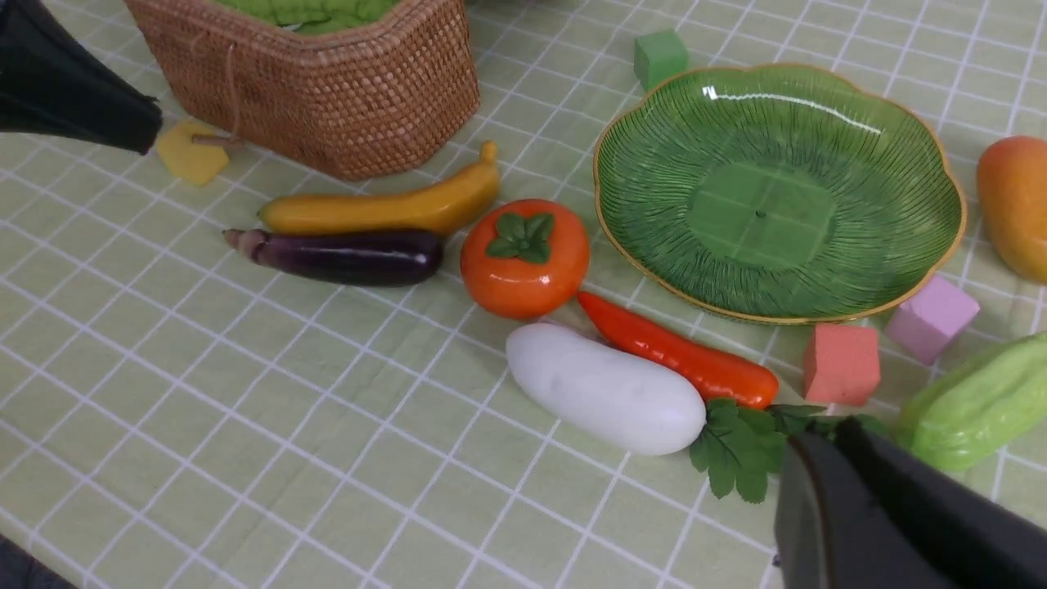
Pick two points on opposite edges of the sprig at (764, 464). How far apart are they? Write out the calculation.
Physical span ≈ 5.4 cm
Edge pixels: (761, 501), (769, 406)
Span in pixels = √((769 − 761)² + (501 − 406)²) = 95 px
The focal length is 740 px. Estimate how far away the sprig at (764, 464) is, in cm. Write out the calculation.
Distance = focal length × physical span ÷ span in pixels = 740 × 5.4 ÷ 95 = 42.1 cm
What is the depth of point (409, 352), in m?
0.502
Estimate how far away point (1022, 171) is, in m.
0.490
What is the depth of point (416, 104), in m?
0.557
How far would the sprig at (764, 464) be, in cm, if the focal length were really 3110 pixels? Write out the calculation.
Distance = focal length × physical span ÷ span in pixels = 3110 × 5.4 ÷ 95 = 176.8 cm
